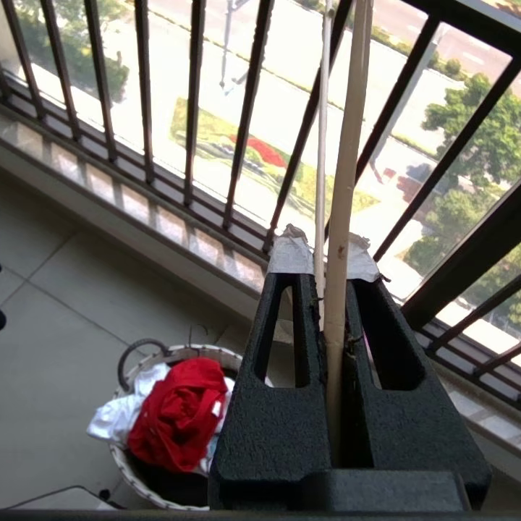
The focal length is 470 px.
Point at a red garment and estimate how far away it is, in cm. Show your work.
Position in the image: (173, 429)
Edge pixels: (158, 465), (204, 357)
Size in the image = √((204 − 158)² + (465 − 357)²) = 117 px
Physical size ≈ 22.3 cm
Depth = focal length × physical size ÷ size in the image = 470 × 22.3 ÷ 117 = 89.6 cm
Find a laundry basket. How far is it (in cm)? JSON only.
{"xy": [176, 353], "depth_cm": 107.7}
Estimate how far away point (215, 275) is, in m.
1.262
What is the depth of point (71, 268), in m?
1.460
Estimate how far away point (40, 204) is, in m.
1.545
